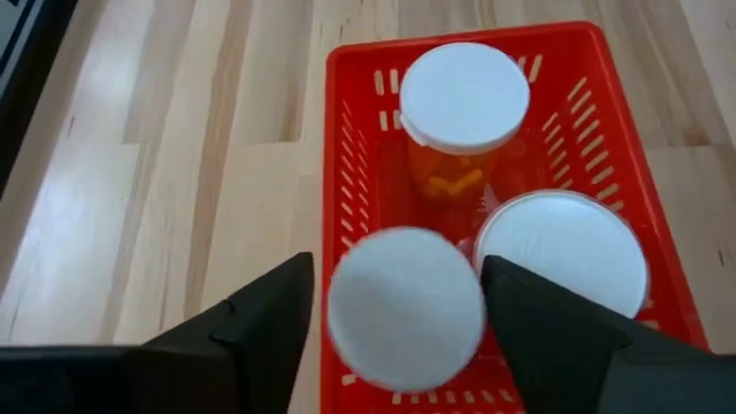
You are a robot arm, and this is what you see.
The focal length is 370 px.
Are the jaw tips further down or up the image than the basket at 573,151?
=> Down
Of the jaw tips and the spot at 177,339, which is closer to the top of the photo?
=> The jaw tips
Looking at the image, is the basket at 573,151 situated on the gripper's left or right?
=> Right!
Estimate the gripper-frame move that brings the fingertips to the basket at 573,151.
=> 7.7 cm to the right, 2.5 cm up, 6.2 cm forward
